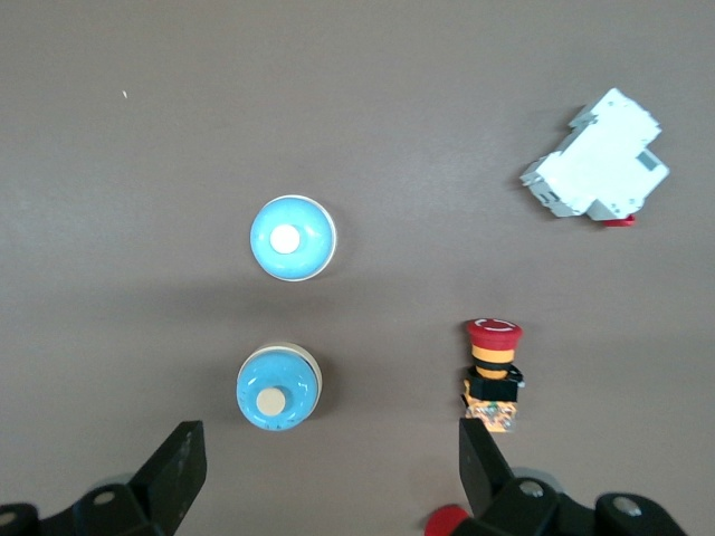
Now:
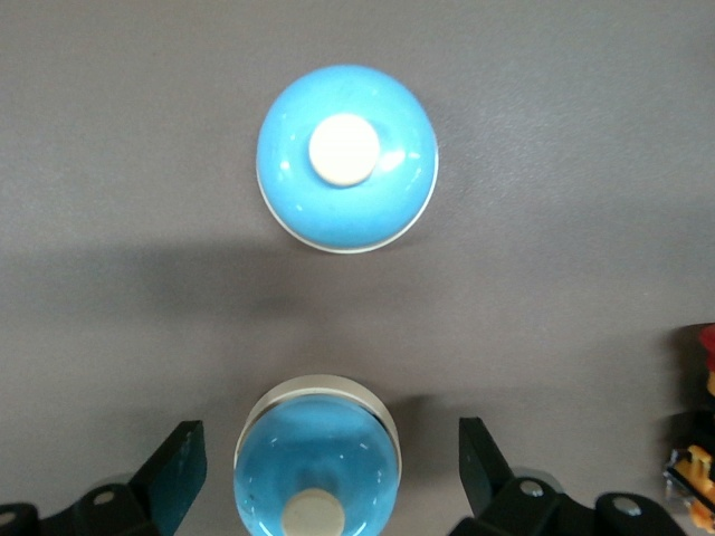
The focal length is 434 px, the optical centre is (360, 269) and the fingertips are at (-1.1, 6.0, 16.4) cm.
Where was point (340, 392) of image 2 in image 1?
[290, 349]
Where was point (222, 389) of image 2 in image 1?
[233, 349]
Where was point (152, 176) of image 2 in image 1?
[199, 244]
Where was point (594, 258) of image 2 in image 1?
[419, 285]
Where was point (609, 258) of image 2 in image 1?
[426, 285]
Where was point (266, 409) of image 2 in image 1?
[253, 356]
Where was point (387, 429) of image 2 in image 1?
[312, 368]
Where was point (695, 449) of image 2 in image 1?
[466, 382]
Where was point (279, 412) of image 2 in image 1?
[259, 357]
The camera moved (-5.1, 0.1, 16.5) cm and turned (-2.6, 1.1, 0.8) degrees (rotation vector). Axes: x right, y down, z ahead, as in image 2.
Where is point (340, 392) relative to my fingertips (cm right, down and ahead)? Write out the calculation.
Match in image 1: (290, 349)
Lens distortion: small
Corrected for the turn = (290, 349) rotated by (2.6, -1.1, -0.8) degrees = (283, 330)
Disparity in y = 330 - 392 = -62 px
Pixels from centre = 330 - 269 = 61 px
Depth = (focal length · move down - pixels from centre · move ahead) / disparity = (434 · 0.1 - 61 · 16.5) / (-62) = (43.4 - 1006.5) / (-62) = -963.1 / (-62) = 15.5 cm
Right of the camera = (x - centre x) · depth / focal length = (340 - 360) · 15.5 / 434 = -0.7 cm
Down from the camera = (y - centre y) · depth / focal length = (392 - 269) · 15.5 / 434 = 4.4 cm
From the fingertips = (right, down, depth) - fingertips = (-0.7, 4.4, 15.5) - (-1.1, 6.0, 16.4) = (0.4, -1.6, -0.9) cm
Between the fingers? maybe
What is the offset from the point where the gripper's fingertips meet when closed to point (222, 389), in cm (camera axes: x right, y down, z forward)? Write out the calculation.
Match in image 1: (233, 349)
Lens distortion: small
Corrected for the turn = (233, 349) rotated by (2.6, -1.1, -0.8) degrees = (226, 331)
Disparity in y = 331 - 389 = -58 px
Pixels from centre = 331 - 269 = 62 px
Depth = (focal length · move down - pixels from centre · move ahead) / disparity = (434 · 0.1 - 62 · 16.5) / (-58) = (43.4 - 1023) / (-58) = -979.6 / (-58) = 16.9 cm
Right of the camera = (x - centre x) · depth / focal length = (222 - 360) · 16.9 / 434 = -5.4 cm
Down from the camera = (y - centre y) · depth / focal length = (389 - 269) · 16.9 / 434 = 4.7 cm
From the fingertips = (right, down, depth) - fingertips = (-5.4, 4.7, 16.9) - (-1.1, 6.0, 16.4) = (-4.3, -1.3, 0.5) cm
Between the fingers? maybe
